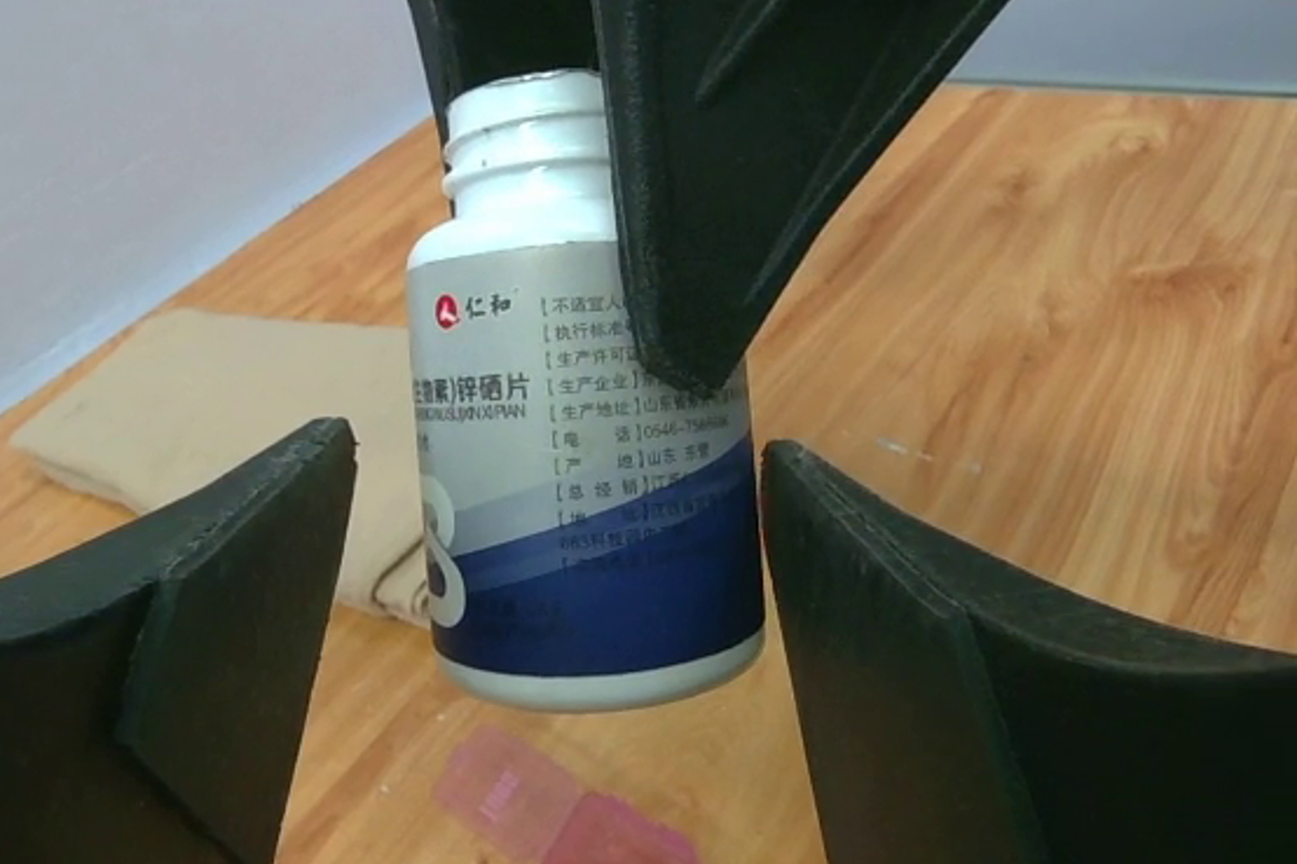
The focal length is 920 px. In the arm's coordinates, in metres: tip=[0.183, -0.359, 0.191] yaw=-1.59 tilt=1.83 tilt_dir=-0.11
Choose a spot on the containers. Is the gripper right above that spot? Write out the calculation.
Containers: pixel (572, 830)
Spot straight below the gripper: (557, 447)
Offset right in the image ≈ -0.045 m
Offset up in the image ≈ 0.023 m (measured parallel to the ground, though from here the point appears below the landing spot)
Image right, in the arm's axes = (cos(yaw), sin(yaw)) = (cos(-1.59), sin(-1.59)) = (-0.019, -1.000)
Image up, in the arm's axes = (-sin(yaw), cos(yaw)) = (1.000, -0.019)
Move = offset right × image right + offset up × image up = -0.045 × (-0.019, -1.000) + 0.023 × (1.000, -0.019) = (0.024, 0.045) m
Target = tip + move = (0.183, -0.359) + (0.024, 0.045) = (0.207, -0.314) m
Distance to move = √(0.024² + 0.045²) = 0.051 m
Lined up (within 0.02 m)? 0.051 ≥ 0.02, so no
